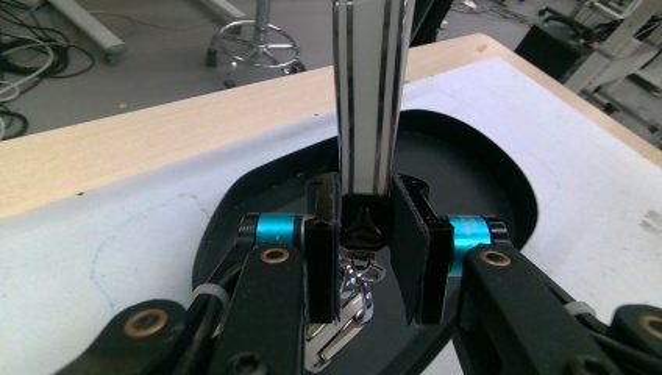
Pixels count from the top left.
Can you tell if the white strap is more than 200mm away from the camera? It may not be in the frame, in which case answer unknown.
No
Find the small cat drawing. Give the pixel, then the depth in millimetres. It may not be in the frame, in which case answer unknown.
unknown
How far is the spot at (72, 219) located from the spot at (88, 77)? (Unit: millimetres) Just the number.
1292
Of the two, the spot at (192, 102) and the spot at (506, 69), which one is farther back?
spot at (506, 69)
